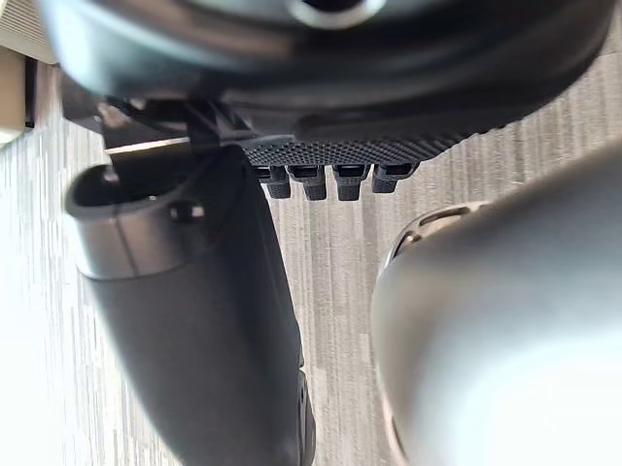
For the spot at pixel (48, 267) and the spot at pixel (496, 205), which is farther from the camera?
the spot at pixel (48, 267)

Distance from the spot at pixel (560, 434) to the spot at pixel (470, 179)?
roughly 58.0 cm

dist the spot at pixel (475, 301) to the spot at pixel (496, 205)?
Roughly 3.5 cm.

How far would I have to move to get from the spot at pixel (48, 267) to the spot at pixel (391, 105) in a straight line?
Around 188.2 cm, point to point.

